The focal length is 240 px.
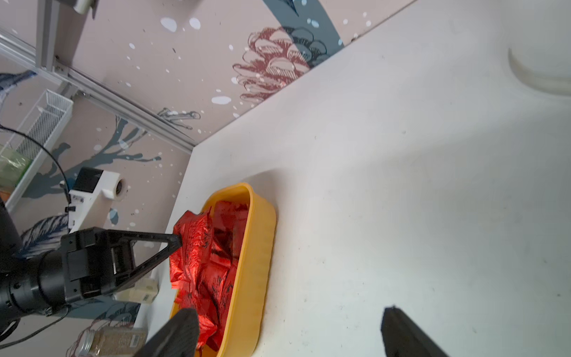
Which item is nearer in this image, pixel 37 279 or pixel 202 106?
pixel 37 279

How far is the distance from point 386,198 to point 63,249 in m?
0.345

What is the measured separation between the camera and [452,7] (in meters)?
0.315

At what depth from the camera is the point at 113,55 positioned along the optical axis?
0.626m

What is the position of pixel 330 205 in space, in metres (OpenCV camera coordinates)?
(0.062, 0.034, 0.323)

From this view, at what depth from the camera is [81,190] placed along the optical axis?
0.278 metres

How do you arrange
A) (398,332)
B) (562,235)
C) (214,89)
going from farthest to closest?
(214,89)
(562,235)
(398,332)

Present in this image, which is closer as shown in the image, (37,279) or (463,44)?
(37,279)

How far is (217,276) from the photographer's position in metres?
0.357

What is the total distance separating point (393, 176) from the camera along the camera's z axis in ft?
0.905

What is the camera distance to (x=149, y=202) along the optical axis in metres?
0.755

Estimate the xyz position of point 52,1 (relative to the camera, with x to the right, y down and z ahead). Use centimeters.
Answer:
(-44.3, -31.3, 46.0)

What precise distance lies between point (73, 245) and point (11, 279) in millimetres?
62

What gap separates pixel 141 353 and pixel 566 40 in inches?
11.22

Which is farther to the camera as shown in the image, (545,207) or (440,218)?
(440,218)

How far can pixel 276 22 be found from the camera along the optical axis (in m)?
0.490

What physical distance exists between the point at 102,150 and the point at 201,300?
2.006 ft

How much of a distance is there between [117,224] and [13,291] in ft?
1.679

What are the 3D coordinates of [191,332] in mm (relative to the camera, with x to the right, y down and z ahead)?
(-38, 59, 95)

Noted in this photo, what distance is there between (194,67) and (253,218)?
1.521ft

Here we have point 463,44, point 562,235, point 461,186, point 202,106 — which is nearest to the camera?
point 562,235

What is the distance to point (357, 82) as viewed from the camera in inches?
15.16

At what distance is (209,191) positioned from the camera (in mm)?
610
